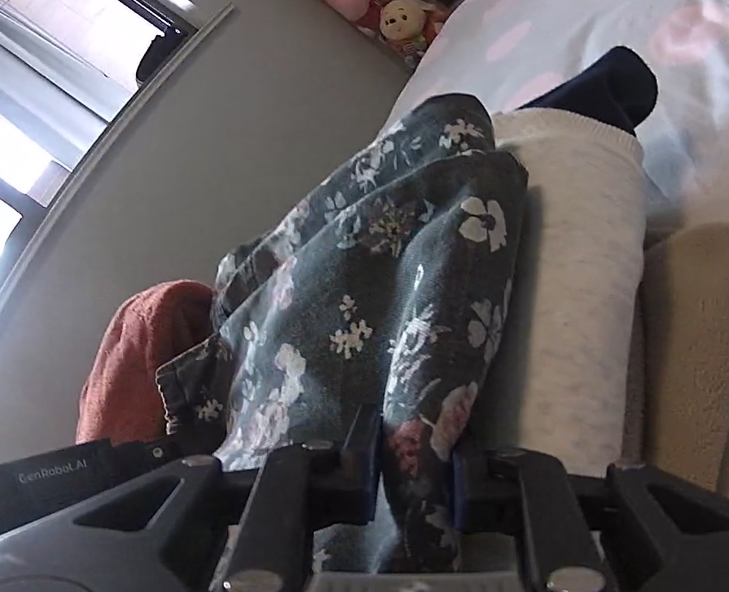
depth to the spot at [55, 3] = 83.5 inches.
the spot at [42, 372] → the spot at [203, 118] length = 30.9 inches.
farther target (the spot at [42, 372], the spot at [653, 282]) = The spot at [42, 372].
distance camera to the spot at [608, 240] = 7.0 inches.
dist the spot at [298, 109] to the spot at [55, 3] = 67.1 inches.
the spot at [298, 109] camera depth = 61.5 inches.
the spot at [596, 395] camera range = 6.1 inches.
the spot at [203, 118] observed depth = 55.8 inches.
